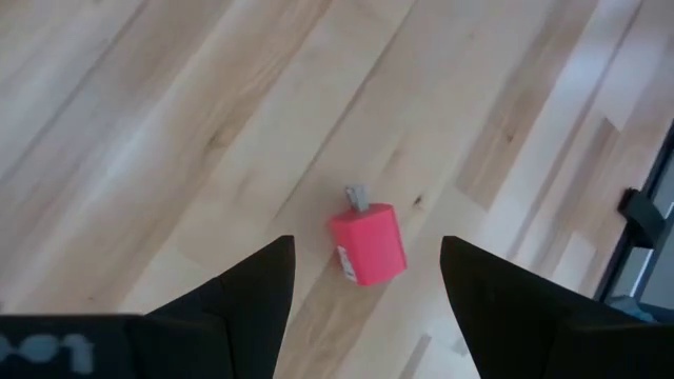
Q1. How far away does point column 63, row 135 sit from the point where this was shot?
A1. Depth: 16.8 cm.

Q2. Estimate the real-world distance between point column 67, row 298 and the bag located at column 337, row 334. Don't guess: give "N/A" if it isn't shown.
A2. N/A

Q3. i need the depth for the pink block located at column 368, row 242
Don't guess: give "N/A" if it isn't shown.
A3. I'd say 18.9 cm.

